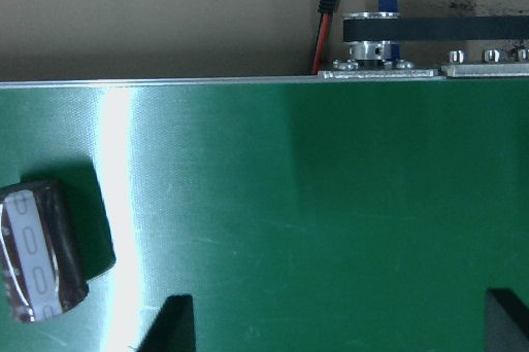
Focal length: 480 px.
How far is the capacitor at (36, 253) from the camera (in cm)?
21.0
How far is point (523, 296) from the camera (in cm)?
20.6
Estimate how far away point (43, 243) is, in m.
0.20
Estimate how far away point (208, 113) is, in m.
0.20
